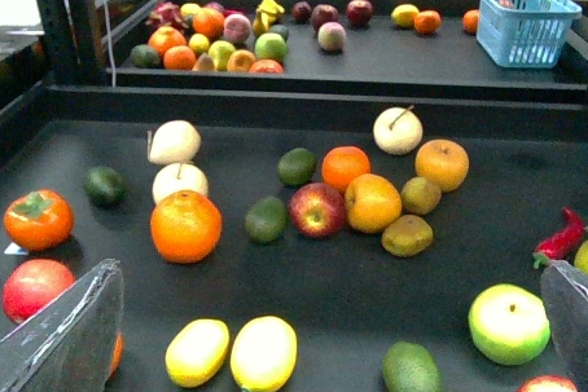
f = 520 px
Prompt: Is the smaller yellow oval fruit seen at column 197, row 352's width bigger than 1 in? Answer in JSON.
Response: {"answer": true}

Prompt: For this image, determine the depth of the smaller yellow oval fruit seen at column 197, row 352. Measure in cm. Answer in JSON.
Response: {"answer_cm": 54.3}

